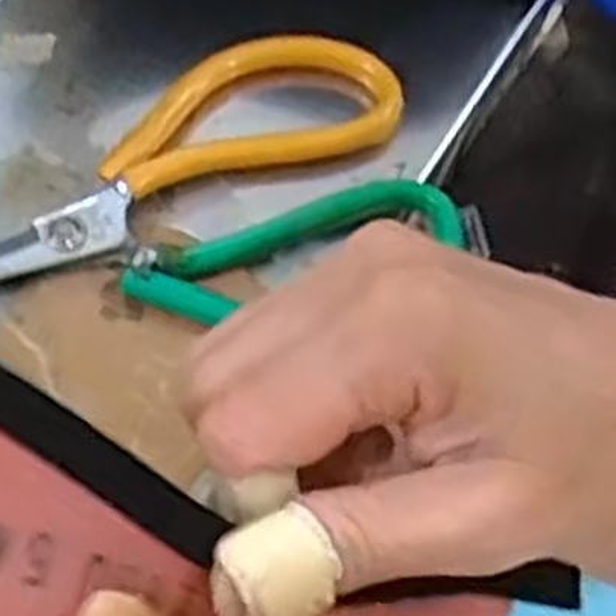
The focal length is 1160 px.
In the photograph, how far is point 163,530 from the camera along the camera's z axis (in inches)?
8.71

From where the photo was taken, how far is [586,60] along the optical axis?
1242mm

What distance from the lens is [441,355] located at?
0.226 m

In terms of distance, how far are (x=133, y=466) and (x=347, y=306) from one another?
5.2cm

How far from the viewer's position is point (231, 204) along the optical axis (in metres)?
0.380

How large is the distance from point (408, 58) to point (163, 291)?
154 mm

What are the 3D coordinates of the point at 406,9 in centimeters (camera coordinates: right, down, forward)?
(3.7, -11.2, 43.4)

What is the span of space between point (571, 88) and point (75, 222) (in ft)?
3.234

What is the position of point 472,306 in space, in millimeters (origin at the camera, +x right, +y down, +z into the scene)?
(32, 0, 235)

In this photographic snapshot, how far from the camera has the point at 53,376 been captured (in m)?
0.350

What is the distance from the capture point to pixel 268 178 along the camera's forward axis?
38.3cm

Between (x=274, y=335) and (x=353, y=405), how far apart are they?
2.5 centimetres

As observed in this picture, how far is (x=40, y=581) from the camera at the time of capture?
8.16 inches

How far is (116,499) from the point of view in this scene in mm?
217

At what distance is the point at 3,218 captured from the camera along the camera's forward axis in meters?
0.375

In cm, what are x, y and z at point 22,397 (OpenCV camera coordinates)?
(-5.3, 1.7, 21.2)
